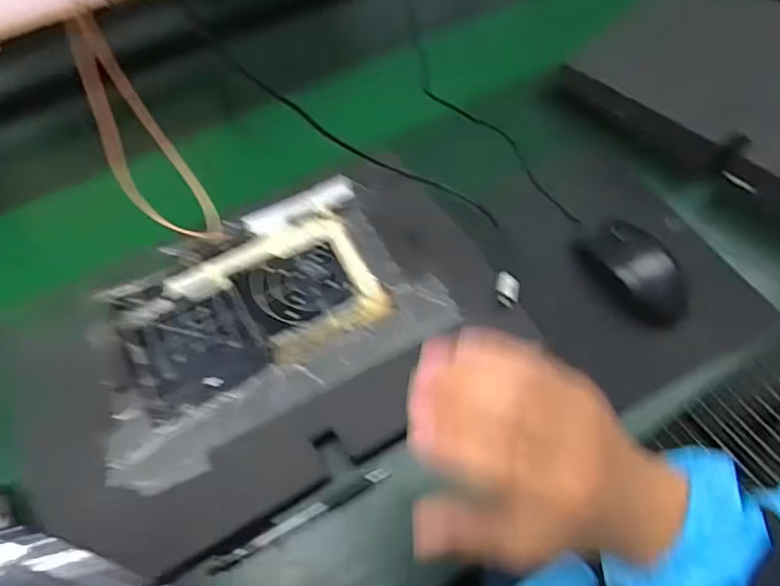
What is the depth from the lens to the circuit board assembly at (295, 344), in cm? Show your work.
Opposite edges: (106, 482), (443, 284)
Physical size across the line of sight ~ 33.1 cm
Size in the image = sqrt((443 - 106)**2 + (482 - 284)**2) = 391 px
Focal length ~ 540 px
Distance from the camera = focal length * physical size / size in the image = 540 * 33.1 / 391 = 45.7 cm
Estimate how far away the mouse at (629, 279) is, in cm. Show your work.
Opposite edges: (585, 229), (676, 323)
Physical size across the line of sight ~ 12.2 cm
Size in the image = sqrt((676 - 585)**2 + (323 - 229)**2) = 131 px
Distance from the camera = focal length * physical size / size in the image = 540 * 12.2 / 131 = 50.3 cm
